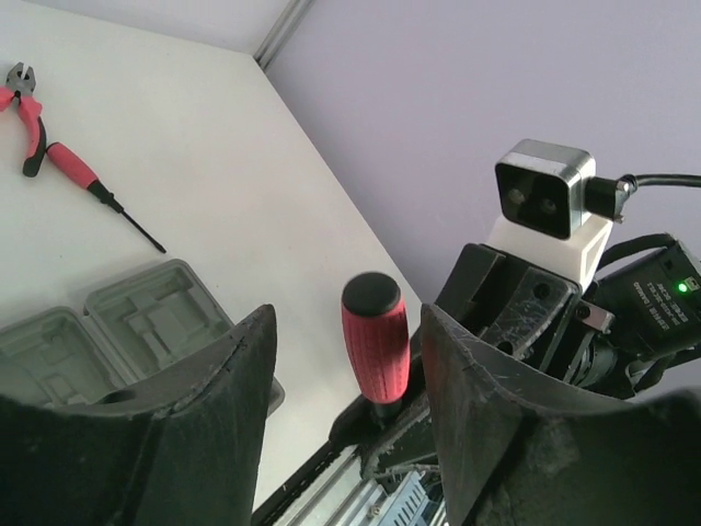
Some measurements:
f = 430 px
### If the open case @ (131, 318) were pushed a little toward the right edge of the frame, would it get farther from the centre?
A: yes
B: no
B: no

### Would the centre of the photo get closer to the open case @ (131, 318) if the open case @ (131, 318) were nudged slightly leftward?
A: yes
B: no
B: no

